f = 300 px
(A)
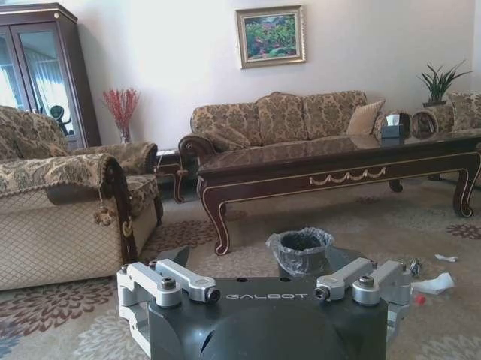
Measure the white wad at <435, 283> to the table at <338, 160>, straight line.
Measured in 3D, the distance from the white wad at <435, 283> to the table at <338, 160> is 0.76 m.
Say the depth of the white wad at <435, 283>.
Relative to the camera, the white wad at <435, 283> sits at a depth of 1.13 m.
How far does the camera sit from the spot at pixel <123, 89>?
The picture puts the spot at pixel <123, 89> at a depth of 3.47 m.
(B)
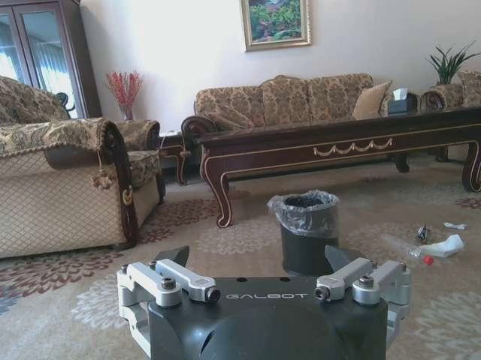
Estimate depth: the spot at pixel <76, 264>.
The depth of the spot at pixel <76, 264> is 1.41 m.
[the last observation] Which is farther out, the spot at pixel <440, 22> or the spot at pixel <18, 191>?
Between the spot at pixel <440, 22> and the spot at pixel <18, 191>, the greater distance from the camera belongs to the spot at pixel <440, 22>.
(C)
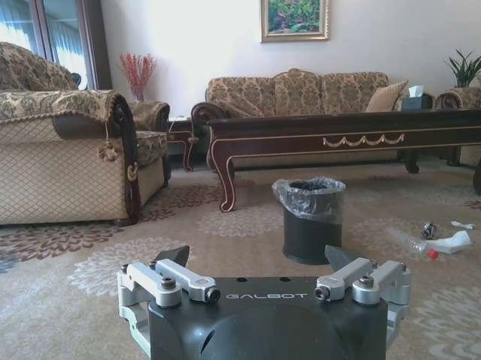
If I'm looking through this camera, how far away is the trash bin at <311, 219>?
Relative to the camera, the trash bin at <311, 219> sits at a depth of 0.99 m.
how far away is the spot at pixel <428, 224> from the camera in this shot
From the viewpoint of this photo, the spot at pixel <428, 224> is 1.20 m away.
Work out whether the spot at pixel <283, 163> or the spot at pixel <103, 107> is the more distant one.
Of the spot at pixel <283, 163> and the spot at pixel <103, 107>, the one farther from the camera is the spot at pixel <283, 163>.
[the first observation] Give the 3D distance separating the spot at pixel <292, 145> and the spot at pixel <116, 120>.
Measured point to point, the spot at pixel <292, 145> and the spot at pixel <116, 120> are 2.18 m apart.
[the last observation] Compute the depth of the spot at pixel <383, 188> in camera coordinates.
Relative to the camera, the spot at pixel <383, 188> sits at a depth of 1.99 m.
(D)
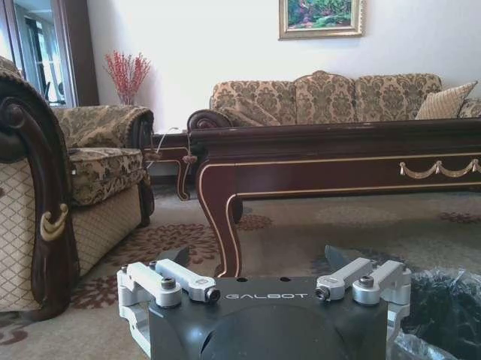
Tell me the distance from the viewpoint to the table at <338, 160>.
The table at <338, 160> has a depth from the camera of 0.88 m.
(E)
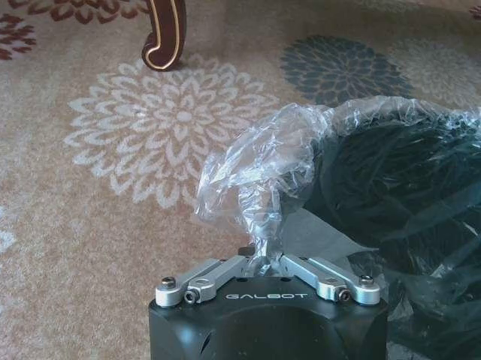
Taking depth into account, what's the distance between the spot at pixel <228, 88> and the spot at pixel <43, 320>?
The spot at pixel <228, 88> and the spot at pixel <43, 320> sit about 0.56 m from each other.
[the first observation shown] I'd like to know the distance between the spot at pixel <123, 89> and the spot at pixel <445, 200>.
A string stretched from the spot at pixel <123, 89> to the spot at pixel <445, 200> would measure 3.40 m.
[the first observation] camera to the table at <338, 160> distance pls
The depth at the table at <338, 160> is 1.66 m.
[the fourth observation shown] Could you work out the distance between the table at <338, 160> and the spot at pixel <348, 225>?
The real-world distance between the table at <338, 160> and the spot at pixel <348, 225> is approximately 0.77 m.
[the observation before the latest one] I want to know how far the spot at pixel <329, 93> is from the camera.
The distance from the camera to the spot at pixel <329, 93> is 2.61 m.
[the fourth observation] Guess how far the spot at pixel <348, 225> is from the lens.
The spot at pixel <348, 225> is at a depth of 1.54 m.
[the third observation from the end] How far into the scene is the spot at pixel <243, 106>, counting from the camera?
In camera coordinates, the spot at pixel <243, 106> has a depth of 2.86 m.
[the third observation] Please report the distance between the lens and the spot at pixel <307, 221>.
The camera's distance to the spot at pixel <307, 221> comes out to 1.00 m.
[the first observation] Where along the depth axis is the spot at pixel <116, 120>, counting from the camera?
The camera sees the spot at pixel <116, 120> at a depth of 3.36 m.
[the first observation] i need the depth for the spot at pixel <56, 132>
Relative to the camera, the spot at pixel <56, 132> sits at a depth of 2.10 m.
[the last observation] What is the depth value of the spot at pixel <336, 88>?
The spot at pixel <336, 88> appears at a camera distance of 0.76 m.
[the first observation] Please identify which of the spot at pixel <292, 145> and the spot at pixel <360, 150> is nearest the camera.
In the depth comparison of the spot at pixel <292, 145> and the spot at pixel <360, 150>, the closer one is the spot at pixel <360, 150>.
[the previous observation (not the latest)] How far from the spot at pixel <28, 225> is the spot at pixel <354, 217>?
Going straight from the spot at pixel <354, 217> to the spot at pixel <28, 225> covers 1.47 m.
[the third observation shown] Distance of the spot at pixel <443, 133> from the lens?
The estimated depth of the spot at pixel <443, 133> from the camera is 1.62 m.
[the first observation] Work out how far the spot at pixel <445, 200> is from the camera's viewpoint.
In camera coordinates, the spot at pixel <445, 200> has a depth of 2.16 m.
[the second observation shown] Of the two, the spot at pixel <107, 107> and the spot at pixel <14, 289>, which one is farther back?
Seen from the camera, of the spot at pixel <107, 107> and the spot at pixel <14, 289> the further one is the spot at pixel <107, 107>.
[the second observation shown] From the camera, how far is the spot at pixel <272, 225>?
Relative to the camera, the spot at pixel <272, 225> sits at a depth of 1.64 m.
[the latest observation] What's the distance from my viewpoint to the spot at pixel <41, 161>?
The spot at pixel <41, 161> sits 0.51 m from the camera.
